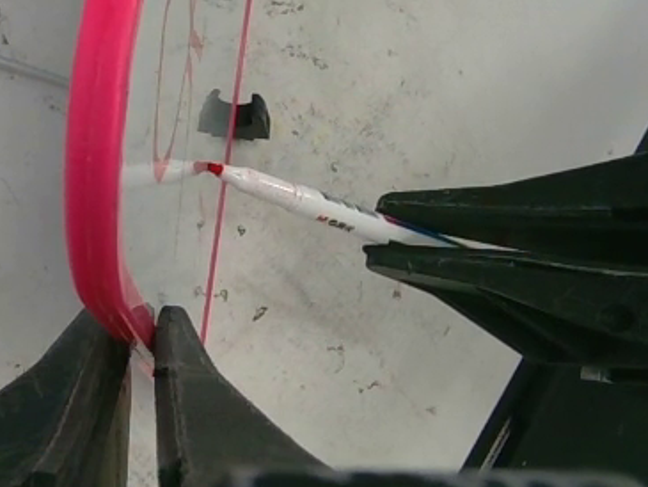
So how far away from us is point (306, 306) in this picture?
Answer: The estimated depth of point (306, 306) from the camera is 42.5 cm.
What's the range from the camera to point (272, 345)?
Answer: Measured from the camera, point (272, 345) is 40.7 cm away.
Q: distance between point (453, 447) and point (237, 375)?
Answer: Between point (453, 447) and point (237, 375), the distance is 15.2 cm.
Can you see whether point (237, 375) or point (336, 23) is farther from the camera?
Answer: Between point (336, 23) and point (237, 375), the one that lies farther from the camera is point (336, 23).
I need to know: is point (453, 447) nearer the camera than point (190, 281) is? Answer yes or no.
Answer: No
In this image, is point (545, 91) over 130 cm away from the camera? Answer yes or no.
Answer: No
